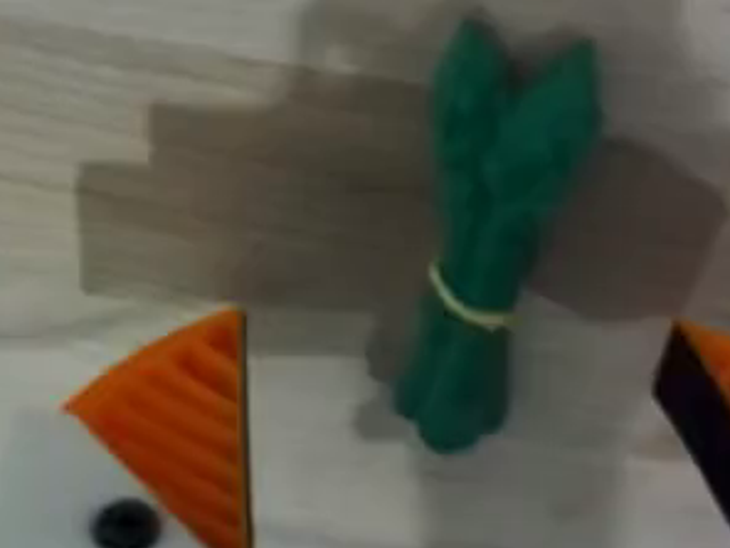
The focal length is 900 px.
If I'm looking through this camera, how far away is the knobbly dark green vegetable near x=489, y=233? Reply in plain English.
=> Depth: 187 mm.
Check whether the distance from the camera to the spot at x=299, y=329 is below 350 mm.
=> yes
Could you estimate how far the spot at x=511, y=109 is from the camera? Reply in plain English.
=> 176 mm from the camera.
